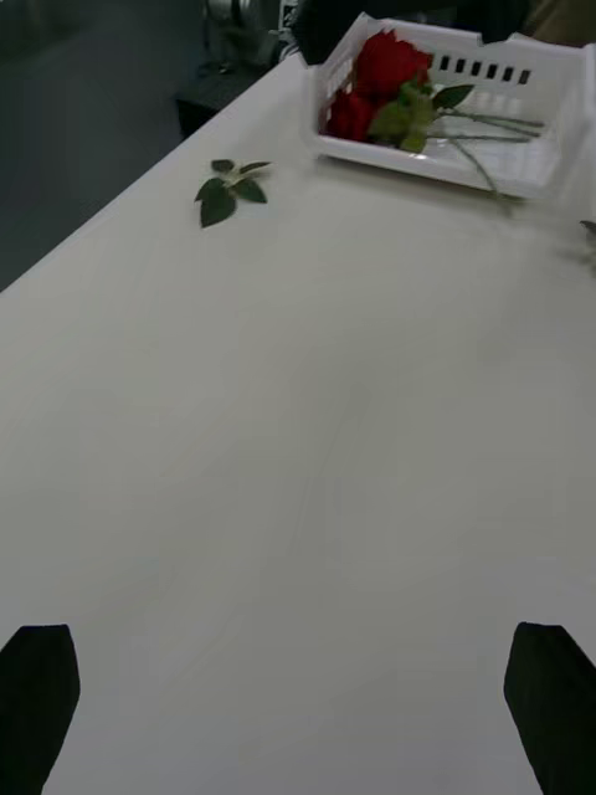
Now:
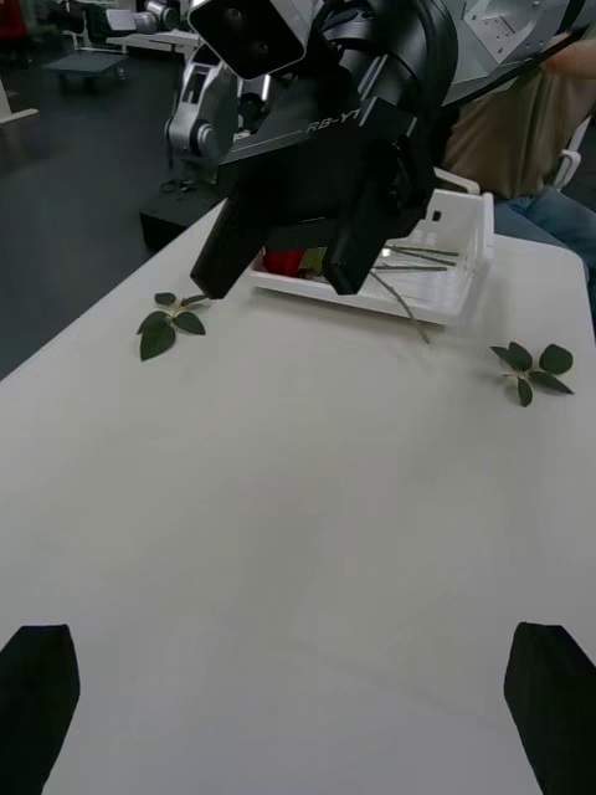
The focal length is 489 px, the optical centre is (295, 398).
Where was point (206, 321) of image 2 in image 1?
[268, 189]
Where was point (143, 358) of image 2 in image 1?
[204, 225]
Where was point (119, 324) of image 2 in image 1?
[176, 191]
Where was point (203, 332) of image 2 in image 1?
[264, 201]
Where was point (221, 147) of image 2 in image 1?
[265, 19]
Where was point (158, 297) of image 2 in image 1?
[215, 164]
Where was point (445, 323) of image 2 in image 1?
[527, 196]
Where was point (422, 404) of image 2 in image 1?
[502, 279]
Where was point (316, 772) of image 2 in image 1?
[396, 609]
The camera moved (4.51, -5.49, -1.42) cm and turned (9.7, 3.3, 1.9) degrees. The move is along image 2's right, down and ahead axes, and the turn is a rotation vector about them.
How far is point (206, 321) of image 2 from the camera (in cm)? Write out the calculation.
Match in image 1: (268, 189)
Lens distortion: small
Corrected for the turn = (268, 189) rotated by (-9.7, -3.3, -1.9) degrees = (237, 282)
Shift in y = 282 − 321 = -39 px
Pixels from centre = 282 − 398 = -116 px
Depth = (focal length × move down − pixels from centre × move ahead) ÷ shift = (489 × (-5.49) − (-116) × (-1.42)) ÷ (-39) = (-2684.61 − 164.72) ÷ (-39) = -2849.33 ÷ (-39) = 73.1 cm
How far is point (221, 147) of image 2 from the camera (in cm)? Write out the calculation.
Match in image 1: (265, 19)
Lens distortion: too large to triangulate
Depth by eye ≈ 208.5 cm
